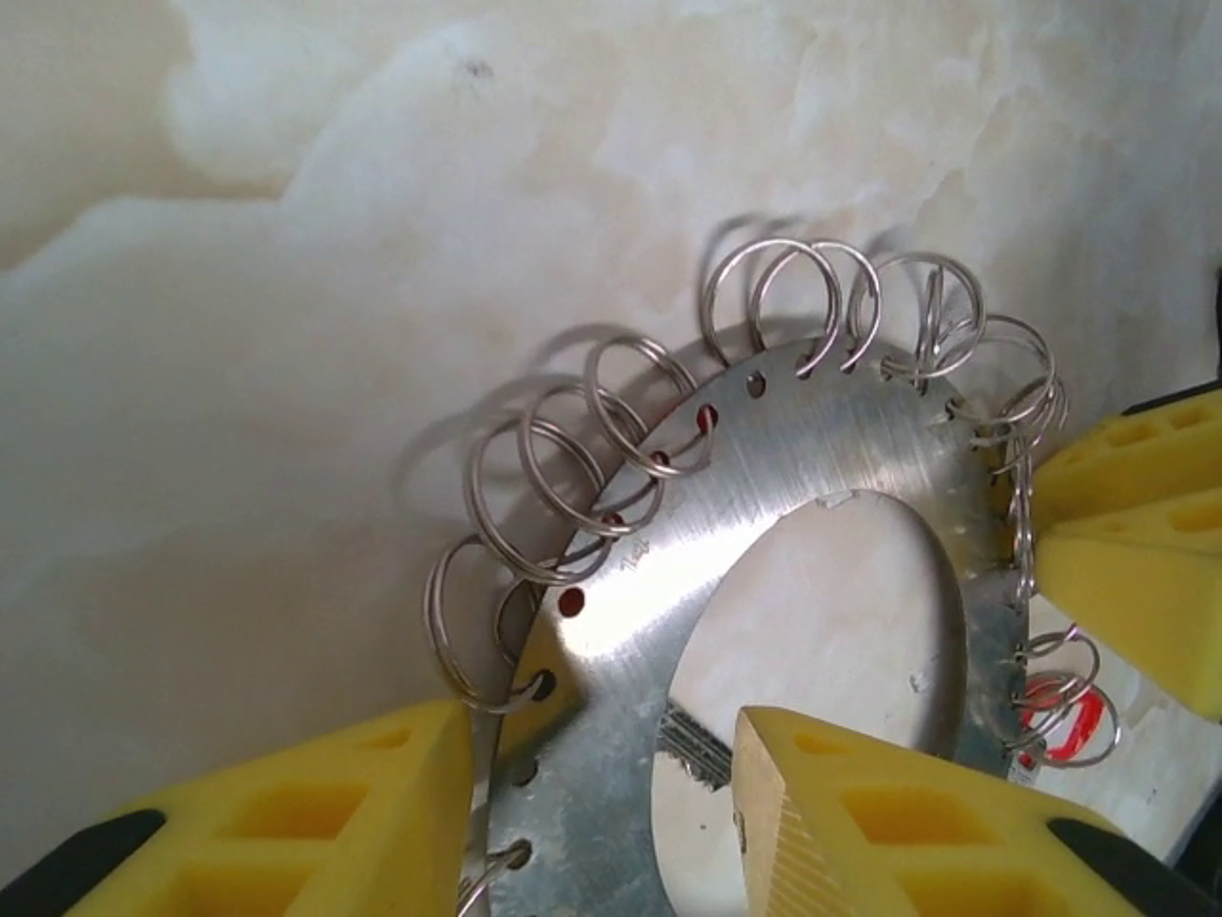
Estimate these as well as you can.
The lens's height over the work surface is 91 millimetres.
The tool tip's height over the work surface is 18 millimetres.
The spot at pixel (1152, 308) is 0 millimetres above the work surface.
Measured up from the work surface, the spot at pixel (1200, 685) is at 45 millimetres.
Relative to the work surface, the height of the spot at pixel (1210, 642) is 46 millimetres.
